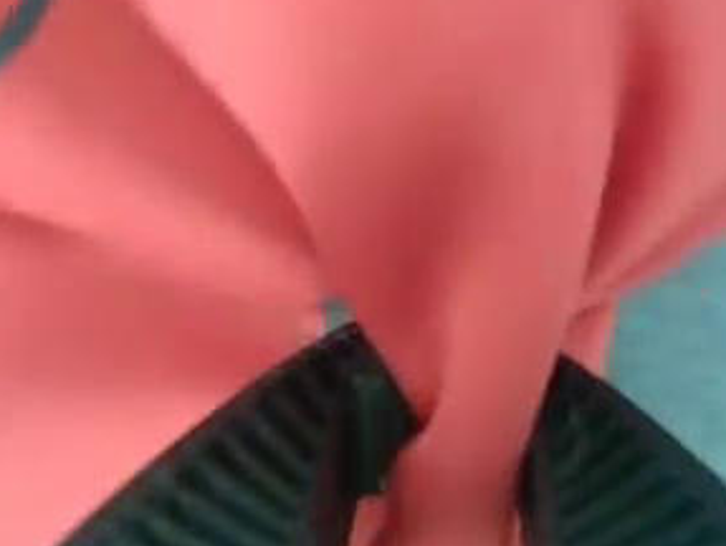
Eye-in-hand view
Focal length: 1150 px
1. Report the depth value at the surface at (203,501).
Options: 10.3 cm | 7.1 cm | 14.8 cm | 5.0 cm
10.3 cm
2. Give the depth of the surface at (557,443) relative to the camera.
Options: 11.1 cm | 6.4 cm | 3.7 cm | 19.4 cm
11.1 cm
3. So how far away from us is the surface at (497,395) in this picture?
Options: 4.0 cm | 12.4 cm | 2.2 cm | 7.0 cm
12.4 cm
4. dist the surface at (593,501) to the surface at (203,501)?
Options: 1.4 cm | 0.9 cm | 3.4 cm | 2.2 cm
3.4 cm
5. Is distance camera to the surface at (469,418) smaller than 30 cm?
Options: No | Yes
Yes
6. The surface at (593,501) is how far from the camera?
Options: 17.0 cm | 10.3 cm | 46.7 cm | 28.2 cm
10.3 cm
7. What is the depth value of the surface at (610,496)?
Options: 20.9 cm | 10.3 cm
10.3 cm
8. How long would a straight line from the surface at (497,395) to the surface at (198,468) be?
Options: 2.0 cm | 3.4 cm | 9.7 cm | 5.8 cm
3.4 cm
